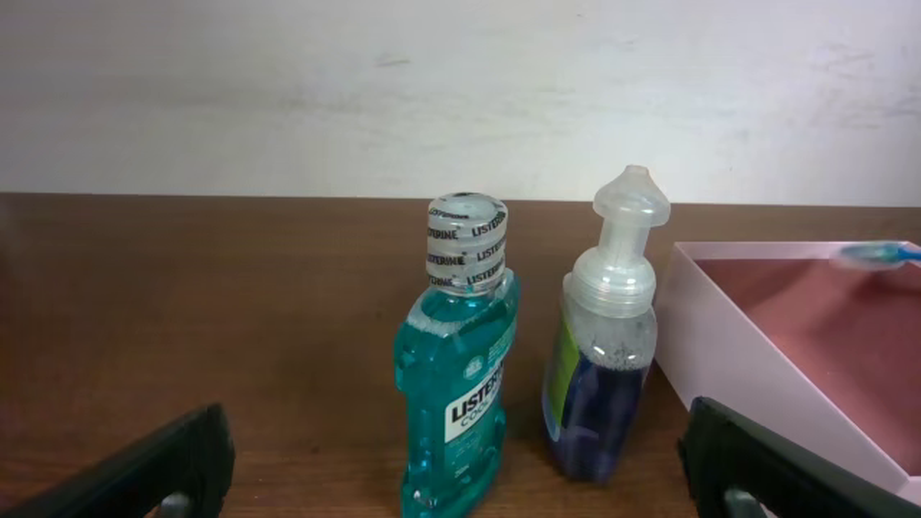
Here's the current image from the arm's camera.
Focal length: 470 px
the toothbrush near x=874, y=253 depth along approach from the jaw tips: 25.1 cm
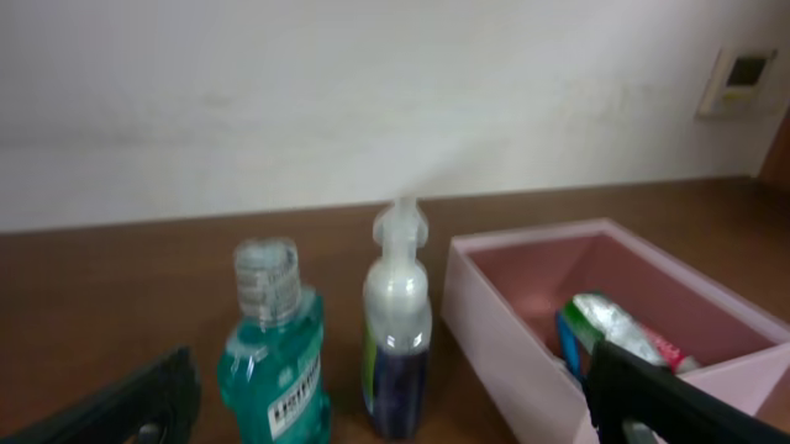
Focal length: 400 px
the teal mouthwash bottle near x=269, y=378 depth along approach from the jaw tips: 7.5 cm
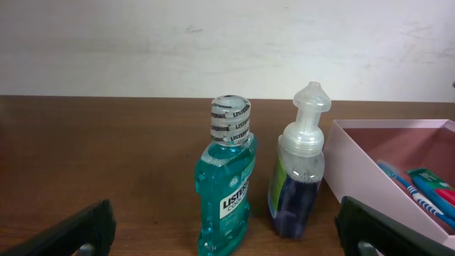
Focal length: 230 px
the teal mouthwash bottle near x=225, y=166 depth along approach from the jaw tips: 7.9 cm
